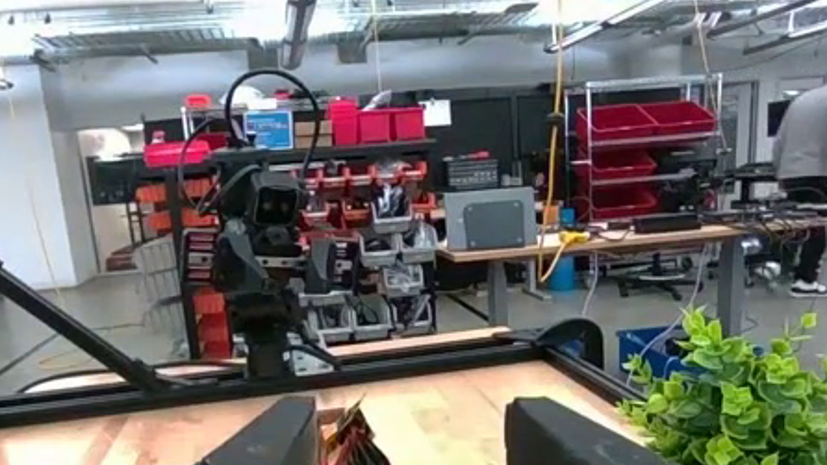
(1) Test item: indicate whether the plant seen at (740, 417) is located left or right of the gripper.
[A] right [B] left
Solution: A
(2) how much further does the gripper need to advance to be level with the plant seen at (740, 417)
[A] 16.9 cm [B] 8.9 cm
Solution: A
